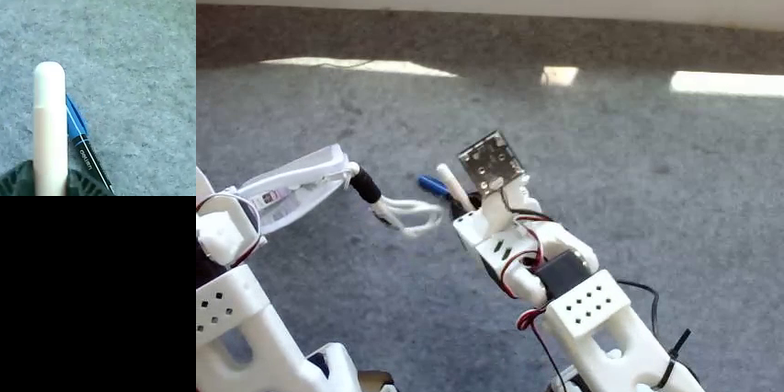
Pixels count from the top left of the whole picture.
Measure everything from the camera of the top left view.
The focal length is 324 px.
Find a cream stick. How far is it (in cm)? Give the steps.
Location: (48, 113)
Edges: (35, 173), (67, 173)
Apparent span = 67 − 35 = 32 px
Actual span ≈ 1.2 cm
Depth = focal length × actual span ÷ apparent span = 324 × 1.2 ÷ 32 = 12.2 cm
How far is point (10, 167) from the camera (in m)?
0.227
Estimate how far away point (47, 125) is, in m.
0.123
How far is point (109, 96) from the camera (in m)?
0.253
